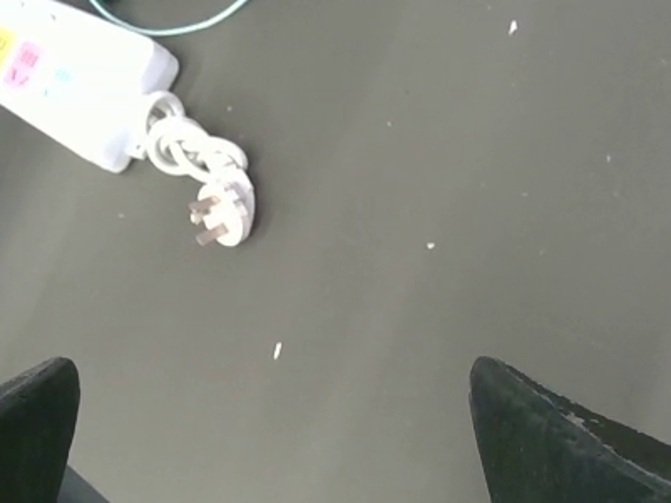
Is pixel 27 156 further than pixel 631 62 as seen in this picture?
Yes

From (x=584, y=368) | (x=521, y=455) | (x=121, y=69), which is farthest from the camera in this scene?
(x=121, y=69)

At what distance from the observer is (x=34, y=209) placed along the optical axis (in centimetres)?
43.0

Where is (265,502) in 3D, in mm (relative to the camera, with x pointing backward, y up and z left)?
(-303, -119, 33)

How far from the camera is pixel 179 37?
40.5 centimetres

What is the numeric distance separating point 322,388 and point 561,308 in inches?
4.38

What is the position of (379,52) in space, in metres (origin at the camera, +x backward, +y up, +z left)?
(-0.337, 0.100, -0.021)

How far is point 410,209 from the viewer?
30.8 cm

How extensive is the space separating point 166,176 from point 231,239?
0.252 ft

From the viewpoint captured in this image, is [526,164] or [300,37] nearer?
[526,164]

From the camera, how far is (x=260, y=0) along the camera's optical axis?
383 millimetres

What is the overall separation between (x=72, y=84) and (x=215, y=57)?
91mm

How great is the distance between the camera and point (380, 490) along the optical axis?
28.1cm

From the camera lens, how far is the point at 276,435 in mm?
309

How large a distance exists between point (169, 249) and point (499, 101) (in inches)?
7.52

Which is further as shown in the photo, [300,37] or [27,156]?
[27,156]

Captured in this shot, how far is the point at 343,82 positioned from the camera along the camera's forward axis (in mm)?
342

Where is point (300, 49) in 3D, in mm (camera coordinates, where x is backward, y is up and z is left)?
(-361, 110, 20)

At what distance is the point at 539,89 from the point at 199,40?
0.679 ft

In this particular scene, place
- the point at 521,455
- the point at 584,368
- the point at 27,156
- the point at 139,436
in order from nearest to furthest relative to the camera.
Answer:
1. the point at 521,455
2. the point at 584,368
3. the point at 139,436
4. the point at 27,156

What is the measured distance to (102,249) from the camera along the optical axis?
1.284 ft

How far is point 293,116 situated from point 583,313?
0.580 ft

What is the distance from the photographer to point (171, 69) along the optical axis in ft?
1.274
